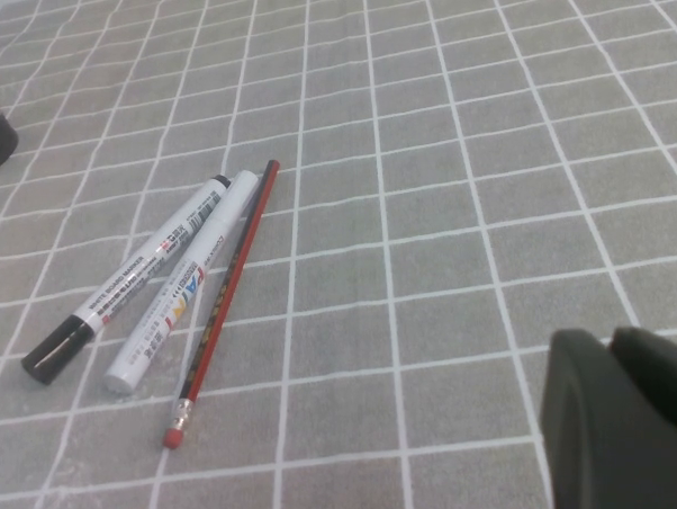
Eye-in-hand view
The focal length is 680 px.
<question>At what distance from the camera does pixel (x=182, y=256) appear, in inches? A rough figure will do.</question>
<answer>14 inches</answer>
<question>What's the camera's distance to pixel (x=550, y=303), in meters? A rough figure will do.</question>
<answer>0.29 meters</answer>
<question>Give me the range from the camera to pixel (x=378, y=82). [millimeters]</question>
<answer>459 millimeters</answer>
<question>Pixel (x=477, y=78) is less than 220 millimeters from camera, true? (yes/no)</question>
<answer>no</answer>
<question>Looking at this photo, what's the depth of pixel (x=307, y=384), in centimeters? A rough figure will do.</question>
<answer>29 centimeters</answer>
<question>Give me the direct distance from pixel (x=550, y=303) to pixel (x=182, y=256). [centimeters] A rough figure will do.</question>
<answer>19 centimeters</answer>
